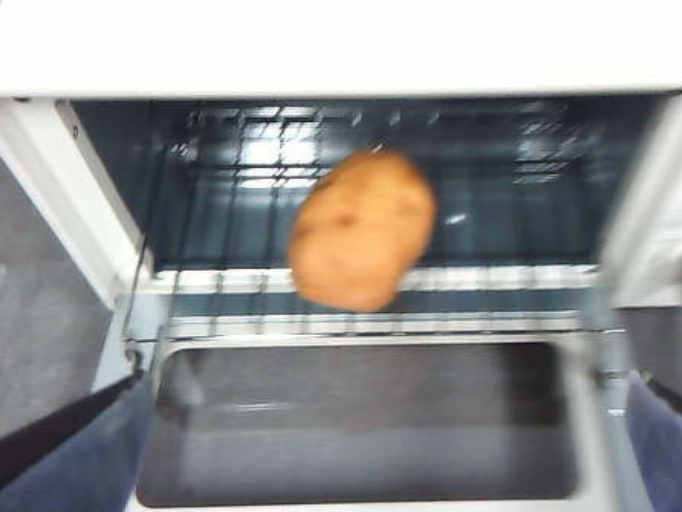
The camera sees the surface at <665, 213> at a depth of 0.327 m.
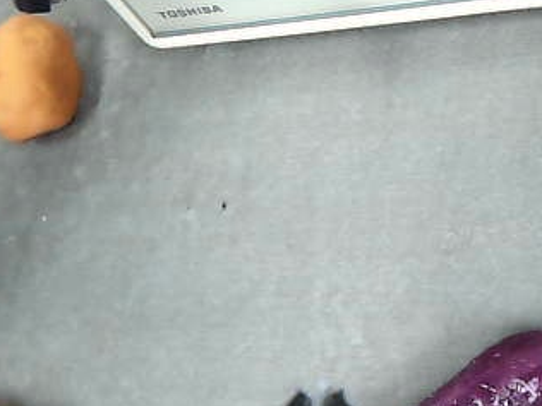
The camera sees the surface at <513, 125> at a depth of 0.421 m.
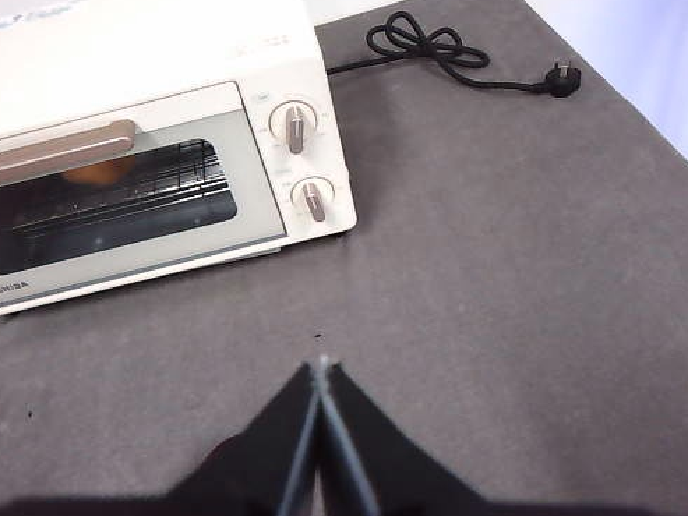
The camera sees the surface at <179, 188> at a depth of 0.516 m.
